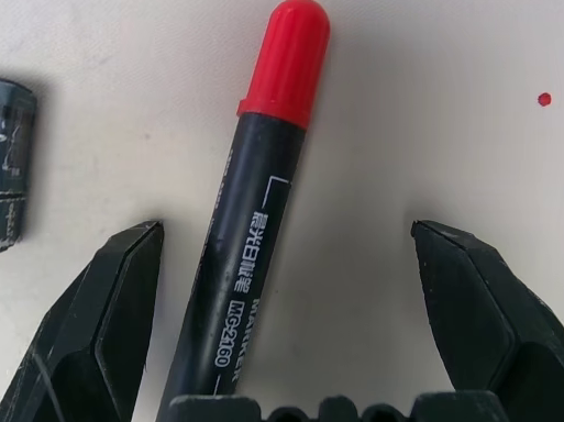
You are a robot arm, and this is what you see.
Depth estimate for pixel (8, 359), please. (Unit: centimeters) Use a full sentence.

Looking through the camera, pixel (8, 359) is about 11.8 centimeters away.

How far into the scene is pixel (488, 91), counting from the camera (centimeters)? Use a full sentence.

Pixel (488, 91) is at a depth of 13.6 centimeters.

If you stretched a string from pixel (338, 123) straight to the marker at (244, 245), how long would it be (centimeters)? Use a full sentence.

Measured in 3D, the distance from pixel (338, 123) to the marker at (244, 245) is 4.6 centimeters.

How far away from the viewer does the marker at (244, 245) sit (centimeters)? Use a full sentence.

The distance from the camera to the marker at (244, 245) is 11.2 centimeters.

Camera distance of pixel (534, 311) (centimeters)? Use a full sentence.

In this image, the depth of pixel (534, 311) is roughly 8.5 centimeters.

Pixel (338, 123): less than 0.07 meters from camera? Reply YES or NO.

NO

